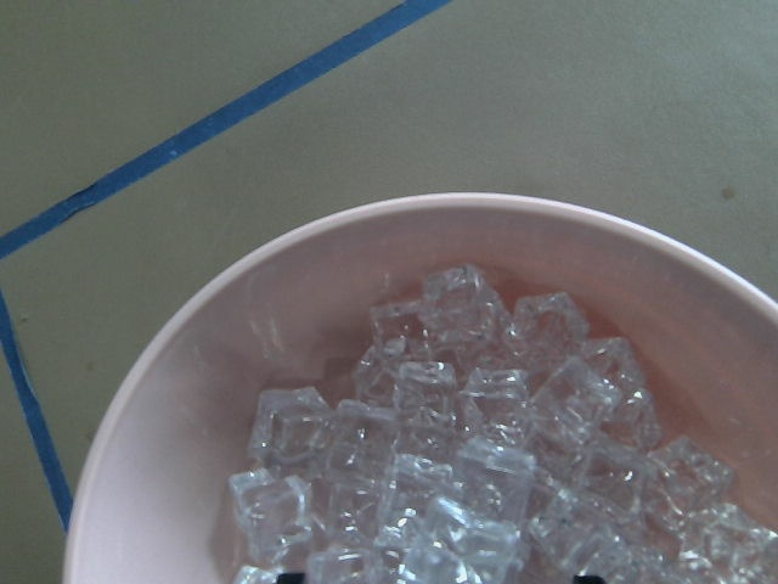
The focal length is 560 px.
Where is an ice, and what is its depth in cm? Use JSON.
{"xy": [495, 396], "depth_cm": 18.3}
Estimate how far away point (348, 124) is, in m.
0.241
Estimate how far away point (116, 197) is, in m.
0.262
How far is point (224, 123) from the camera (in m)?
0.252
